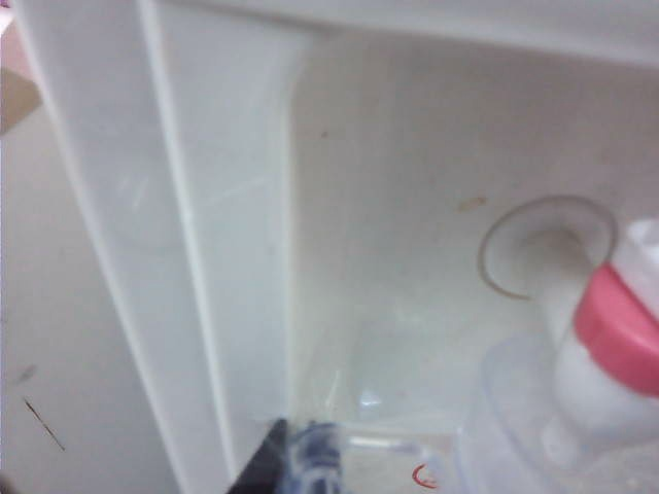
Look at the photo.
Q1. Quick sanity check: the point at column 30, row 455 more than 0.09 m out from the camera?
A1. yes

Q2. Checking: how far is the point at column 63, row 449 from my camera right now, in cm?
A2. 20.8

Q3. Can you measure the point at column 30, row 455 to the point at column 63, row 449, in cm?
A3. 1.3

